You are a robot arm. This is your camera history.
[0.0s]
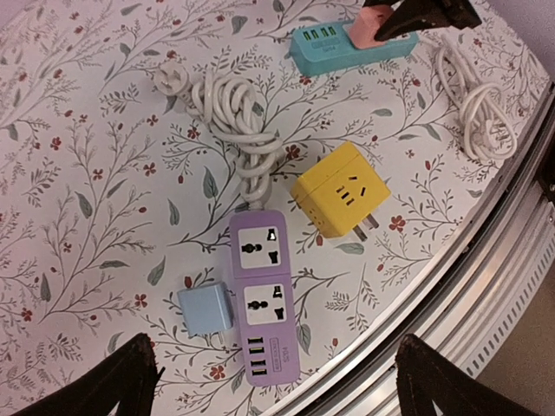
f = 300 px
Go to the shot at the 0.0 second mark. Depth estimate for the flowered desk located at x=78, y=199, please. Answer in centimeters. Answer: 27.3
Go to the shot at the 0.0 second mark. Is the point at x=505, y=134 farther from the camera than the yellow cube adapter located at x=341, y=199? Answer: yes
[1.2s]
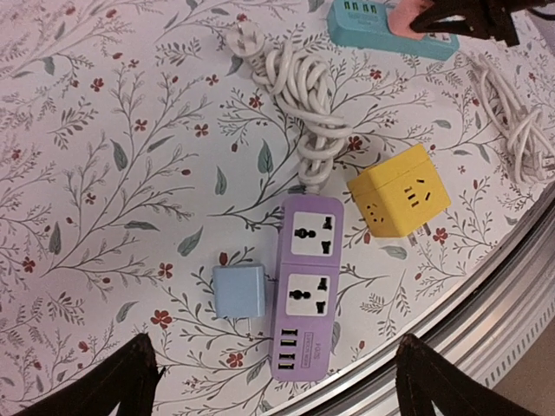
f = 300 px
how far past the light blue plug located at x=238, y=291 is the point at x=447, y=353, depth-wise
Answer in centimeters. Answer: 3.4
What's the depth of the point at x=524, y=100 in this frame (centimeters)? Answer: 31.0
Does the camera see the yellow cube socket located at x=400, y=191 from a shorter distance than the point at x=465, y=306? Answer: yes
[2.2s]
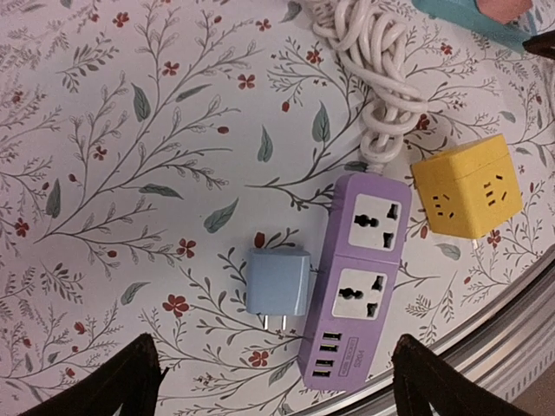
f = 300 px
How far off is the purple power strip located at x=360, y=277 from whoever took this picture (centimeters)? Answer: 18.6
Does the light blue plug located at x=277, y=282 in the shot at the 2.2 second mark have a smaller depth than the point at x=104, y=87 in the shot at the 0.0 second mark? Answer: yes
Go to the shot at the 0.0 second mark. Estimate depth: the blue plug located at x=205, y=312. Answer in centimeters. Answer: 24.1
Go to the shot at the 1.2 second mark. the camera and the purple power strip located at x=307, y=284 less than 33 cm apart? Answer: yes
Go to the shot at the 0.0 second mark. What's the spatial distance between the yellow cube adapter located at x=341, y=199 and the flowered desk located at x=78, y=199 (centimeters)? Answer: 26.9
